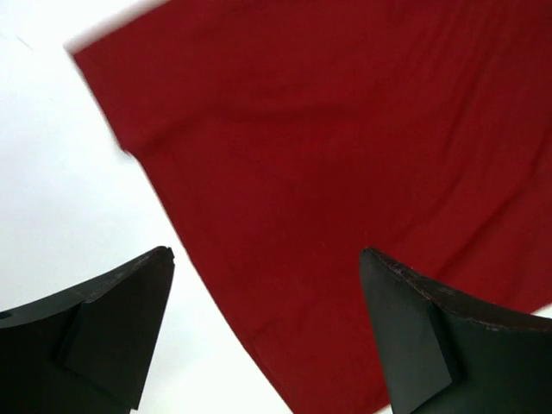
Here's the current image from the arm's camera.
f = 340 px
Distance of the spot at (483, 186) from the lens? -> It's roughly 32.8cm from the lens.
Is the spot at (128, 397) further away from the camera than the spot at (106, 235)? Answer yes or no. -> No
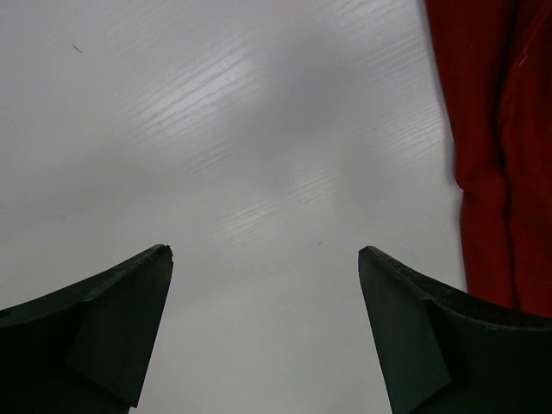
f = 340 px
Distance of the spot at (161, 83) from the lens? -> It's roughly 23.7cm from the lens.
Is the spot at (310, 304) further away from the camera than the spot at (343, 110)? Answer yes or no. -> Yes
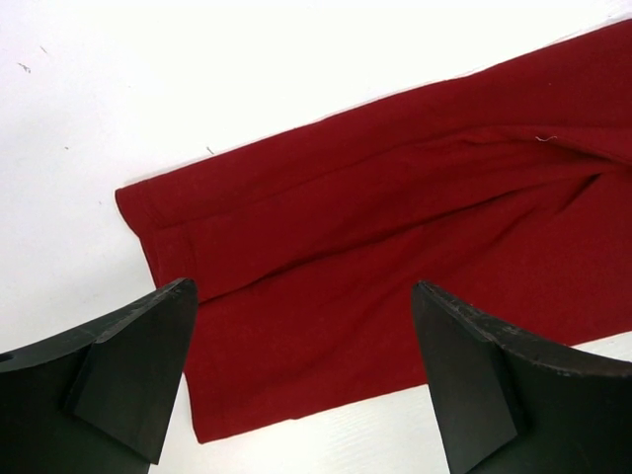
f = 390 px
Distance of the spot at (605, 167) from the lens? -> It's roughly 24.6cm from the lens.
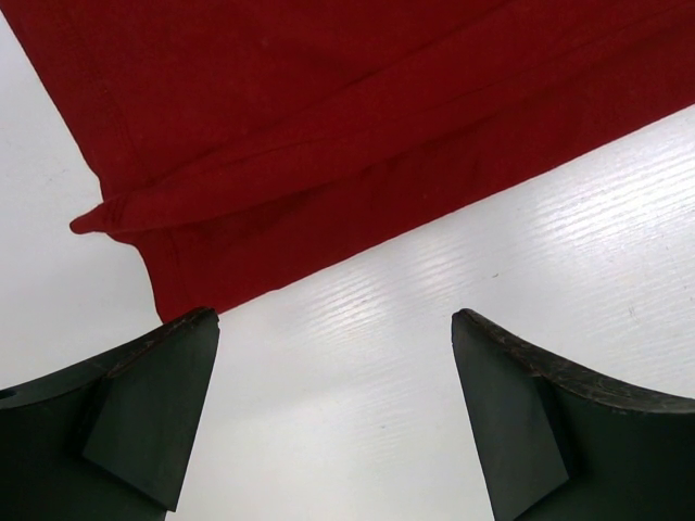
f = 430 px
Distance of the spot at (190, 409) from the lens? -> It's roughly 12.4cm from the lens.
